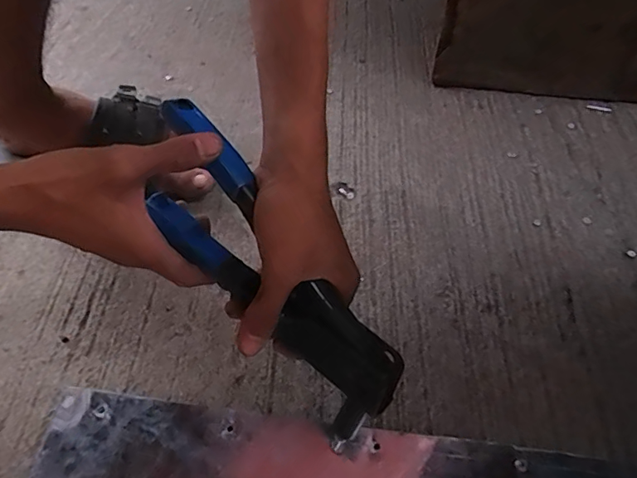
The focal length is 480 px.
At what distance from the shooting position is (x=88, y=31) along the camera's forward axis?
27.13 inches

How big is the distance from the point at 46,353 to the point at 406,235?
350 millimetres

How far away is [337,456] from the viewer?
13.43 inches

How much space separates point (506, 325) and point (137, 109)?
0.420 metres

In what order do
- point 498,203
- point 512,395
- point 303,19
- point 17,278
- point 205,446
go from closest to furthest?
1. point 303,19
2. point 205,446
3. point 512,395
4. point 17,278
5. point 498,203

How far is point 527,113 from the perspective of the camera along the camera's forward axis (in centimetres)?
60.7

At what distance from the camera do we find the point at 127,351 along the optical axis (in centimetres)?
41.4

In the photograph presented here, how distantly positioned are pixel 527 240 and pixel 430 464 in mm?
264

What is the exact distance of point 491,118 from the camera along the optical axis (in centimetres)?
60.3

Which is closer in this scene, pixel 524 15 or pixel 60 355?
pixel 60 355

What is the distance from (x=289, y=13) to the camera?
285 mm

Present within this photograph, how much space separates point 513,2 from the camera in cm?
56.2

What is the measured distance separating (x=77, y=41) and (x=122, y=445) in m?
0.574

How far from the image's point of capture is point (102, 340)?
0.420m

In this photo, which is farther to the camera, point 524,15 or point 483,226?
point 524,15

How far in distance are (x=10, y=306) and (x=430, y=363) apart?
381mm

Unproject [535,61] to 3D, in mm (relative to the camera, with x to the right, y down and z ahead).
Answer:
(278, -227, 613)

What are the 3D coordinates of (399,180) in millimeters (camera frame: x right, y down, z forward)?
(91, -66, 539)

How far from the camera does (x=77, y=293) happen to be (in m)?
0.446

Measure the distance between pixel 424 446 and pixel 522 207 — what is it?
296 mm

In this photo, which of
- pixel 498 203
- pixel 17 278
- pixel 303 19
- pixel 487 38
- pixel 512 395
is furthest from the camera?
pixel 487 38

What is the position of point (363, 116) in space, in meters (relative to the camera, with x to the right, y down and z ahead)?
(0.057, -0.154, 0.604)

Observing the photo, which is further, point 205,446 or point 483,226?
point 483,226
